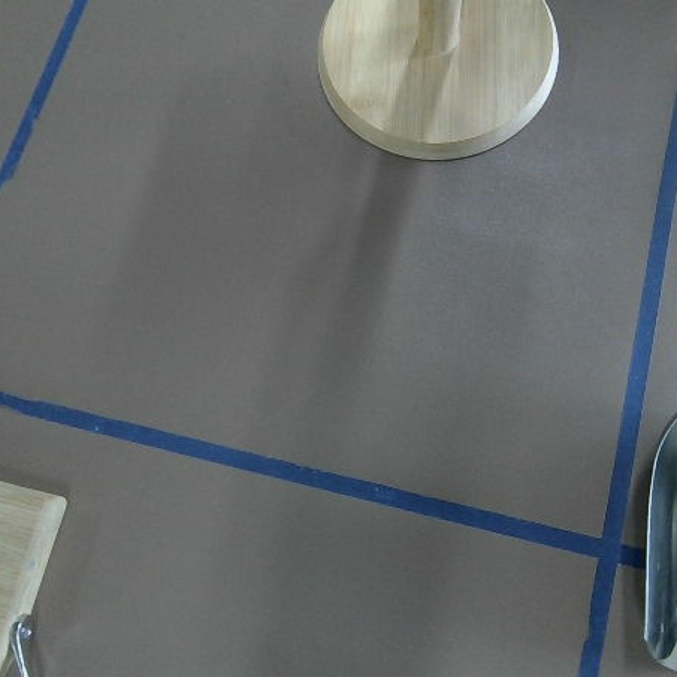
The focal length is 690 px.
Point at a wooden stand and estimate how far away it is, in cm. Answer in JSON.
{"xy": [440, 65], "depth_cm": 42.9}
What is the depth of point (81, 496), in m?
0.382
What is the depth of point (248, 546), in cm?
37.2
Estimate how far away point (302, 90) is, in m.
0.441
